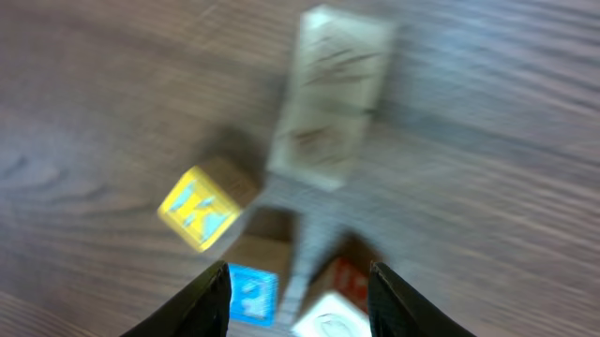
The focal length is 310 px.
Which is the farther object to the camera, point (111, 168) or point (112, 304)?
point (112, 304)

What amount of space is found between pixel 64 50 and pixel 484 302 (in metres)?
0.257

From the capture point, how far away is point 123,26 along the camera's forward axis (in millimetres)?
155

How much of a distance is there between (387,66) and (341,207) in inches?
2.72

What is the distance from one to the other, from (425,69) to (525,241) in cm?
9.0

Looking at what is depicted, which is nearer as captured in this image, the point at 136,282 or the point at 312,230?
the point at 312,230

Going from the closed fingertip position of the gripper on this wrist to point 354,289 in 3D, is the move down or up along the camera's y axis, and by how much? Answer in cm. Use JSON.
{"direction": "down", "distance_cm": 2.3}

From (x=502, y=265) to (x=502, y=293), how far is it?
0.015 metres

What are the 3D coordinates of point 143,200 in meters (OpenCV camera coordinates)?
(-0.091, 0.020, 0.180)

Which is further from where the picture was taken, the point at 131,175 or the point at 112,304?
the point at 112,304

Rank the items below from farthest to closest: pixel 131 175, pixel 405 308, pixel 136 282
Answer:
pixel 136 282
pixel 131 175
pixel 405 308

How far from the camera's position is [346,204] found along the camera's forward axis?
15.1cm

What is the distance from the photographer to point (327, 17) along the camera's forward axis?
104 millimetres

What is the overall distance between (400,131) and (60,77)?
0.618ft

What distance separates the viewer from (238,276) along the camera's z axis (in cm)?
14.1

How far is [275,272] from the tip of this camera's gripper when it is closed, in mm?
47

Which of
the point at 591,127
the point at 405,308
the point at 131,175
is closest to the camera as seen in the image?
the point at 405,308

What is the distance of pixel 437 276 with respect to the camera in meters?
0.150

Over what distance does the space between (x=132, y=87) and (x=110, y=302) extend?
151mm

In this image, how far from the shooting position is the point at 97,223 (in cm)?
19.3

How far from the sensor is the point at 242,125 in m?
0.154

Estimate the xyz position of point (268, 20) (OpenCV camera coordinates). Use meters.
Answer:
(-0.013, -0.067, 0.138)

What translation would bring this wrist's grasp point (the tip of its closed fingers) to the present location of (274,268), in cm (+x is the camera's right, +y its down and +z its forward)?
(-1.1, 1.2, 4.7)

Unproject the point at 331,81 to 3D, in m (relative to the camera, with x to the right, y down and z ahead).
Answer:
(0.012, -0.031, 0.109)

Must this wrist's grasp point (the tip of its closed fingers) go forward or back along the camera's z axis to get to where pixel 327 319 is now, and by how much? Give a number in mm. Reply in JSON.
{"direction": "forward", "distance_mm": 40}

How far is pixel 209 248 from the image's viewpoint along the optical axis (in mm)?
178

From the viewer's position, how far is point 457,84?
127 mm
